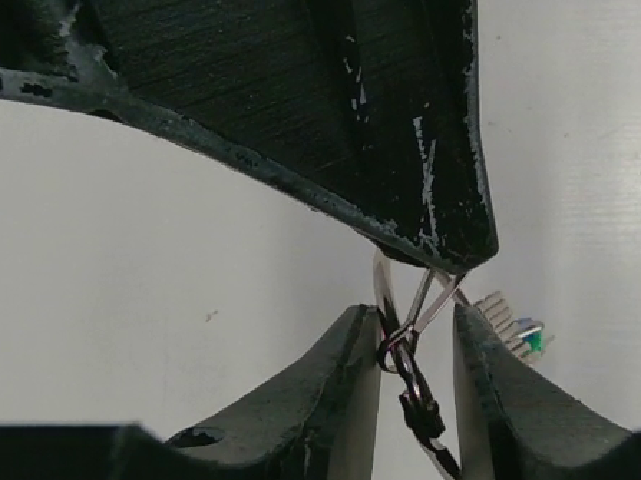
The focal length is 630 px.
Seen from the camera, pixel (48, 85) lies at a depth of 8.7 cm.
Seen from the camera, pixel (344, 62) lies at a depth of 10.5 cm.
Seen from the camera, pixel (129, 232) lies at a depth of 48.2 cm.
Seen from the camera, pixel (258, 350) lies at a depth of 43.1 cm.
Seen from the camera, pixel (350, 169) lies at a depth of 11.2 cm.
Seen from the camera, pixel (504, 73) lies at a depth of 35.7 cm.
